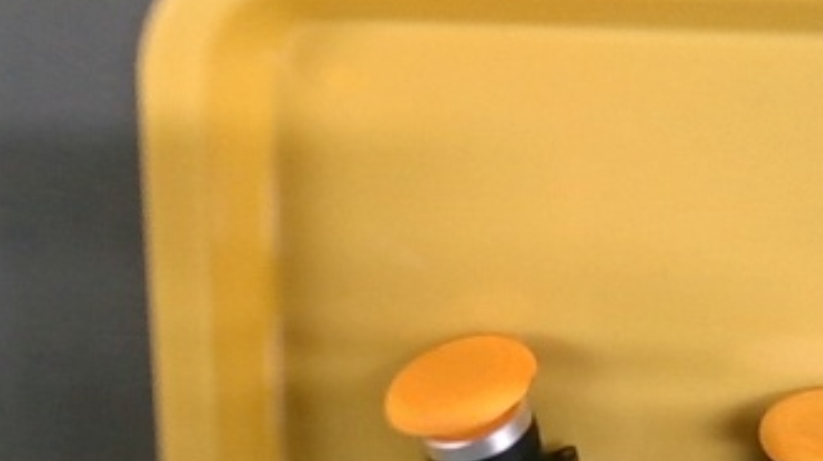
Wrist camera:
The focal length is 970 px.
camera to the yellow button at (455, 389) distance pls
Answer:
236 mm or so.
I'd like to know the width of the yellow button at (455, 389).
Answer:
Probably around 35 mm.
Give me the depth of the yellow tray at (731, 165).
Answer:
About 239 mm from the camera.
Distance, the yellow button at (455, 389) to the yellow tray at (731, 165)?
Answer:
Roughly 88 mm in a straight line.
